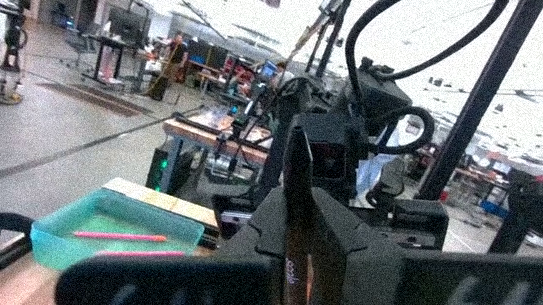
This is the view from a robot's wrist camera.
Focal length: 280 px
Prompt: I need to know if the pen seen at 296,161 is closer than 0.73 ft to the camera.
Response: yes

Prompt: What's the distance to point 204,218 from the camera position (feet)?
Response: 2.5

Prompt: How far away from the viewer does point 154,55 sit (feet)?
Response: 16.5

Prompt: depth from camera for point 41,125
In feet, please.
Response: 9.8

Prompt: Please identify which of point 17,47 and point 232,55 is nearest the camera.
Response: point 17,47

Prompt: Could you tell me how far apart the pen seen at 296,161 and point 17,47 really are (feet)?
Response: 16.4

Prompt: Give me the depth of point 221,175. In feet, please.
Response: 9.1

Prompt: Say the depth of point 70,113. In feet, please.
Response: 11.9

